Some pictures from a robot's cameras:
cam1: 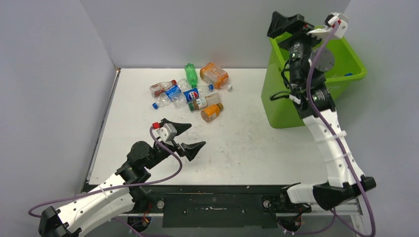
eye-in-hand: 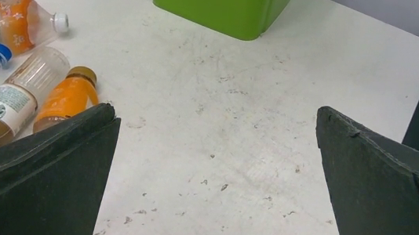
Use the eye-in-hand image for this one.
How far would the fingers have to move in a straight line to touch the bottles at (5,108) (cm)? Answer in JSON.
{"estimate_cm": 35.4}
